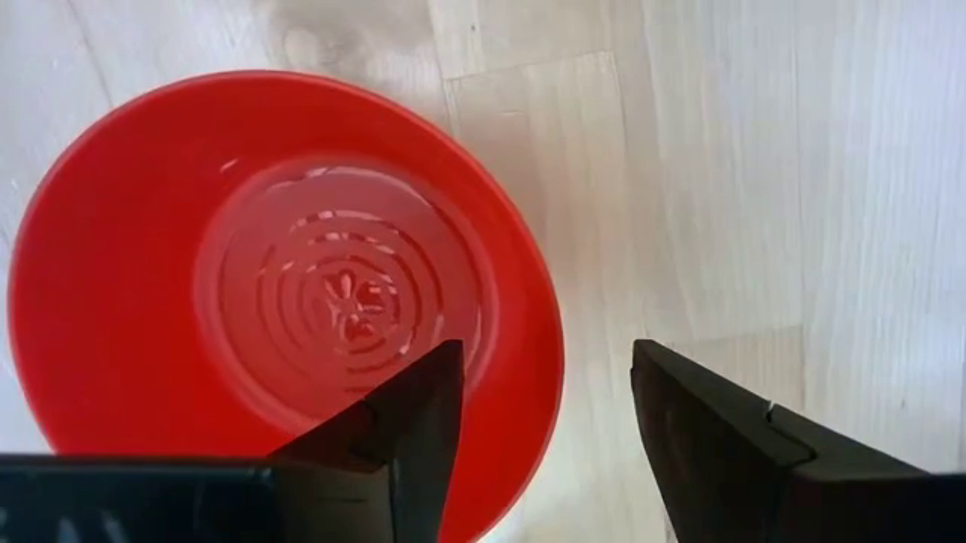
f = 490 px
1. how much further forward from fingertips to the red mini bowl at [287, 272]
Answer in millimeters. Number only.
42
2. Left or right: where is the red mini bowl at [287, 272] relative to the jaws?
left
